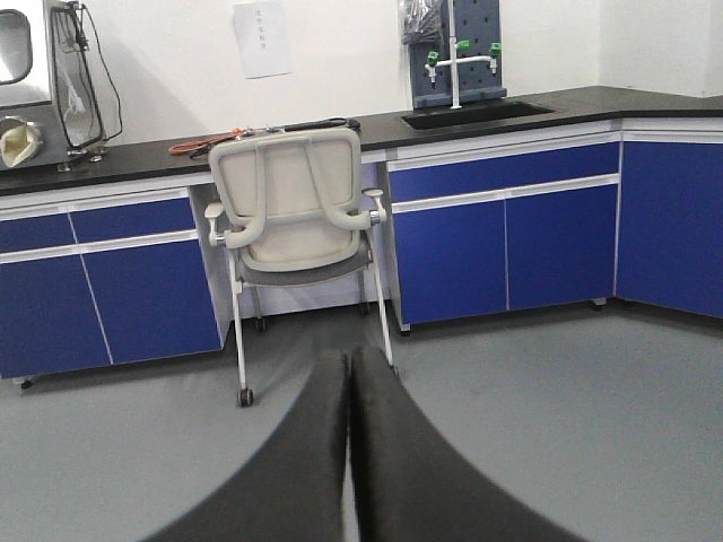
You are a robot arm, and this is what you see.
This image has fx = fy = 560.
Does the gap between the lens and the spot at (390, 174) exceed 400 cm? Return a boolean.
False

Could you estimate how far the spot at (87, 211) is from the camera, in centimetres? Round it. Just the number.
181

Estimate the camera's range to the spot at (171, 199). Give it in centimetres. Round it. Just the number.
182

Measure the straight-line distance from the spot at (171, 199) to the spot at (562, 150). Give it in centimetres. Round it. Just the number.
130

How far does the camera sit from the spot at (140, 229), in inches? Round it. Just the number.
73

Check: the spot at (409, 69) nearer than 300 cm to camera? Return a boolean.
True

